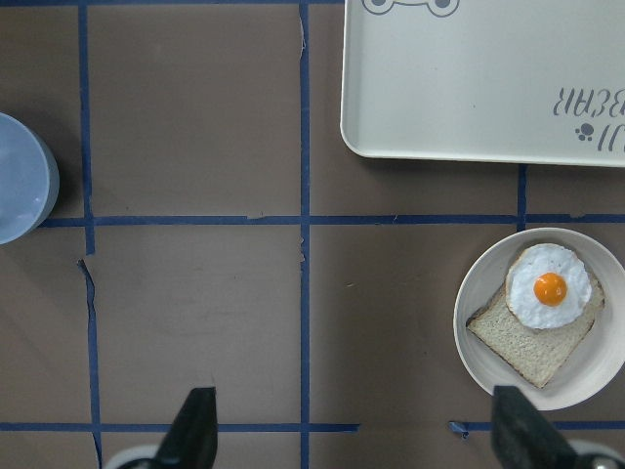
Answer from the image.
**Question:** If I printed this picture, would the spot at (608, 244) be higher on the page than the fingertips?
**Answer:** Yes.

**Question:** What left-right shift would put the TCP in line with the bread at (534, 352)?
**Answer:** 225 millimetres to the right, approximately.

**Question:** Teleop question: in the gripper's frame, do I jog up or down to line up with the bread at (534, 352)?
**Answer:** You'd move down.

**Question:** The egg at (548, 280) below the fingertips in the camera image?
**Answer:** No.

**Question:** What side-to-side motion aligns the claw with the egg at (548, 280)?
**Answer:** Approximately 232 millimetres to the right.

